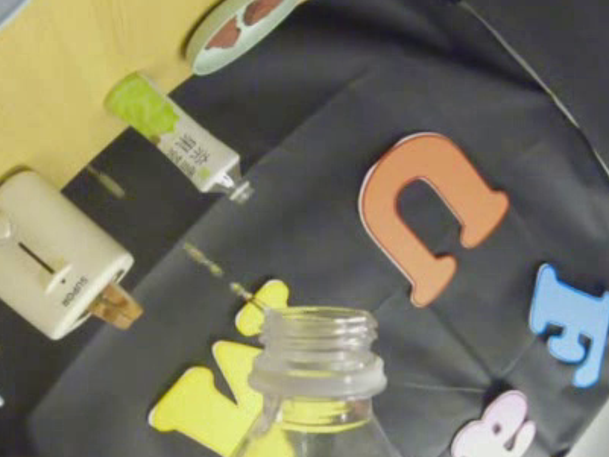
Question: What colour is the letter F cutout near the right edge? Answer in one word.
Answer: Blue

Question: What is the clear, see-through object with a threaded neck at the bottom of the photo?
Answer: A bottle without a cap

Question: I want to know how far the spot at (43, 254) is from the camera. Answer in a sentence.
Answer: The distance between the lens and the spot at (43, 254) is 44.5 cm.

Question: How far into the scene is the surface at (202, 26), counting from the camera? Answer in a sentence.
Answer: The surface at (202, 26) has a depth from the camera of 58.2 cm.

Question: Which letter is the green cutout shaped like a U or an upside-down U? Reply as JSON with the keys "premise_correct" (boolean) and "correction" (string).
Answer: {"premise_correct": false, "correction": "The U-shaped cutout is orange, not green."}

Question: Tell me how far it is between the surface at (498, 439) and the spot at (43, 254). Answer in a sentence.
Answer: A string stretched from the surface at (498, 439) to the spot at (43, 254) would measure 107.6 cm.

